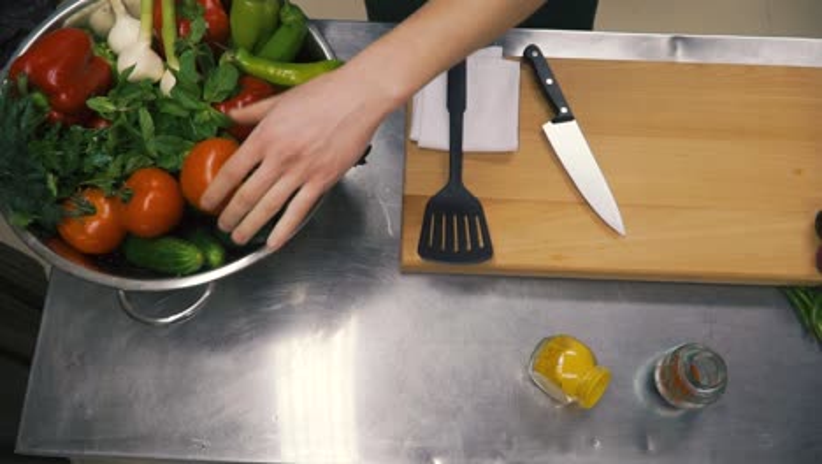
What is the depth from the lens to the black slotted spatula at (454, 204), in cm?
74.7
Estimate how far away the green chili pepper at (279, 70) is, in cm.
66.0
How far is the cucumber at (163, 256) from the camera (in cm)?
61.4
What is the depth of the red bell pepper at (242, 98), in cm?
65.3
